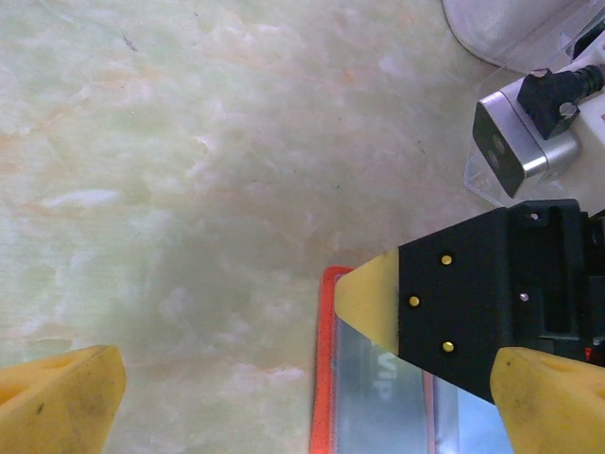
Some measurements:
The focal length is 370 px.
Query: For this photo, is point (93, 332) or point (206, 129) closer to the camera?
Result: point (93, 332)
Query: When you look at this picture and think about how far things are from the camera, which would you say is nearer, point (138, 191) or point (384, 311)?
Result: point (384, 311)
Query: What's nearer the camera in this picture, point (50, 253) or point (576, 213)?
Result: point (576, 213)
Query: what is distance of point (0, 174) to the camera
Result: 15.5 centimeters
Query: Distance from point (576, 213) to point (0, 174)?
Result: 21.6 centimeters
